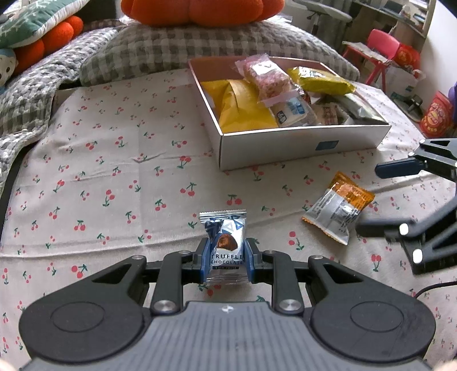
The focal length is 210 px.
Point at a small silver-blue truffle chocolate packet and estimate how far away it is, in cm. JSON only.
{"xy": [224, 245], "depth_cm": 14.5}
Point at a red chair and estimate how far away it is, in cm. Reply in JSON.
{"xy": [379, 48], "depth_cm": 102.0}
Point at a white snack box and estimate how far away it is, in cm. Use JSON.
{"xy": [302, 145], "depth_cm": 20.7}
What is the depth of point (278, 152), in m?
0.209
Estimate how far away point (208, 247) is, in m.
0.134
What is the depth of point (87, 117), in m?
0.259
